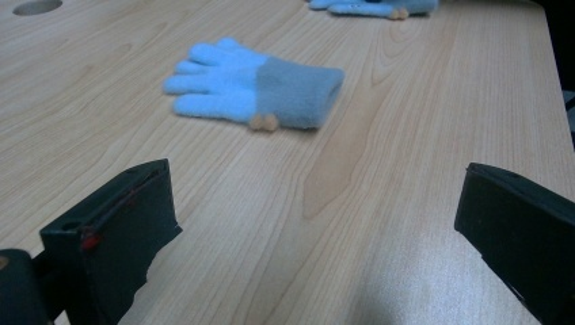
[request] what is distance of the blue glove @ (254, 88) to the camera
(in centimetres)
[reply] roughly 20.1 centimetres
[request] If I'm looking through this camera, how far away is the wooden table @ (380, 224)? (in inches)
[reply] roughly 5.7 inches
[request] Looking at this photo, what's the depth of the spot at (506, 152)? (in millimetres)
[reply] roughly 176 millimetres
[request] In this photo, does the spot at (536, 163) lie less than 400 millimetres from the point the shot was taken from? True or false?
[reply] true
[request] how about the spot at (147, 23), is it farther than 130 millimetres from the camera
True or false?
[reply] true
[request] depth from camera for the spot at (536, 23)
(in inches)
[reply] roughly 11.5 inches
